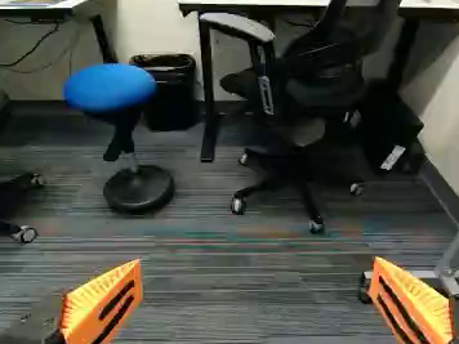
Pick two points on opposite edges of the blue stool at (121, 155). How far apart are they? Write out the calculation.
Physical size ≈ 61.1 cm
Edge pixels: (105, 64), (132, 211)
Size in the image = √((132 - 105)² + (211 - 64)²) = 149 px
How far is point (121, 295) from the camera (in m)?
0.160
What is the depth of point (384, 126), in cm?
174.2
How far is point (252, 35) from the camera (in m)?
0.908
